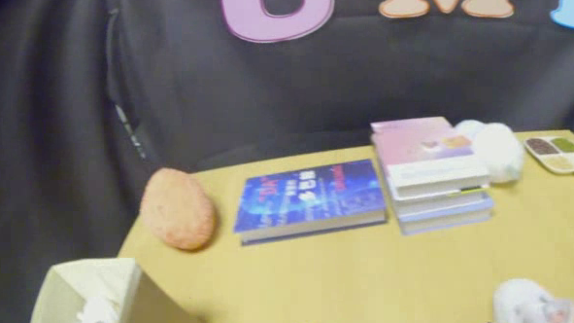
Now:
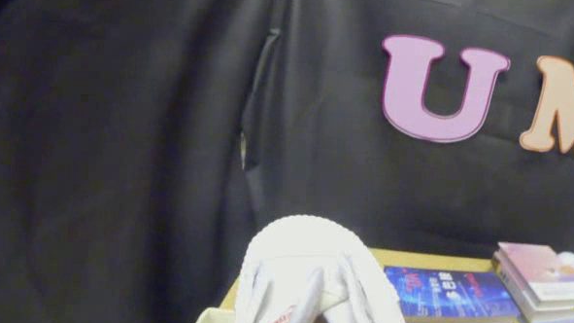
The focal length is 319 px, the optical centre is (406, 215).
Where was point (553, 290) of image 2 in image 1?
[421, 171]
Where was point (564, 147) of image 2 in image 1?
[445, 7]
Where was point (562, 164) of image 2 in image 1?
[453, 26]
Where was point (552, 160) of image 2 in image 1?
[436, 24]
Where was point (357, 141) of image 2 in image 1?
[213, 67]
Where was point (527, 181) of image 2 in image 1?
[415, 52]
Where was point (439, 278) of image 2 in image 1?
[299, 179]
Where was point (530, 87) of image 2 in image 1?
out of view
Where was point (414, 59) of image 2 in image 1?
out of view
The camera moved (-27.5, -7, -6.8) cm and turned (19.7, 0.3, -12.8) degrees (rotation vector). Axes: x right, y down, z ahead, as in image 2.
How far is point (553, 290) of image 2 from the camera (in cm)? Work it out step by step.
Same point in image 1: (421, 171)
Lens distortion: too large to triangulate
Depth ≈ 56.4 cm
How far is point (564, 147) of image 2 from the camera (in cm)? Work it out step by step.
Same point in image 1: (445, 7)
Lens distortion: too large to triangulate
Depth ≈ 83.0 cm
